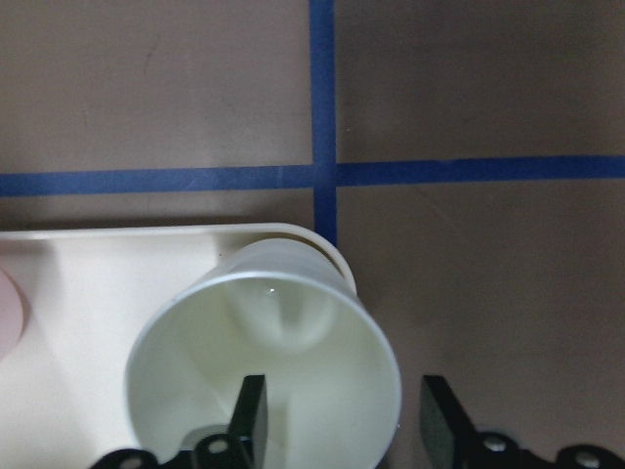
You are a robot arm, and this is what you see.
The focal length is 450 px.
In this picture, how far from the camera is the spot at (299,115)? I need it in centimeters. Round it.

Looks like 19 cm.

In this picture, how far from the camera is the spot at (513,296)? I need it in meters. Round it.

It's 0.21 m away.

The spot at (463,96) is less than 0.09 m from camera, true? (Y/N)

N.

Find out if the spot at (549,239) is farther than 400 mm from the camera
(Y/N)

N.

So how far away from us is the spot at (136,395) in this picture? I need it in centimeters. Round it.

Approximately 13 cm.

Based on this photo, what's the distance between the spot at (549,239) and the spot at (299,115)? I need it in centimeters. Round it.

roughly 12 cm

